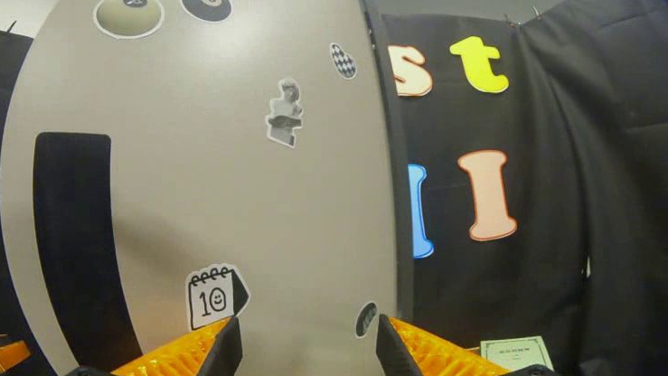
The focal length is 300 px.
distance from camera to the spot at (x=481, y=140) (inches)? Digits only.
29.6

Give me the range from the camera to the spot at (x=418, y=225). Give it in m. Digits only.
0.738

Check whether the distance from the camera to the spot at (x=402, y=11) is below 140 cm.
Yep

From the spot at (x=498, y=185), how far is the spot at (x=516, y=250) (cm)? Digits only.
22.1

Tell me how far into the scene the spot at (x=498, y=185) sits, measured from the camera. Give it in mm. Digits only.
734

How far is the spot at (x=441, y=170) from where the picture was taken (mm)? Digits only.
749

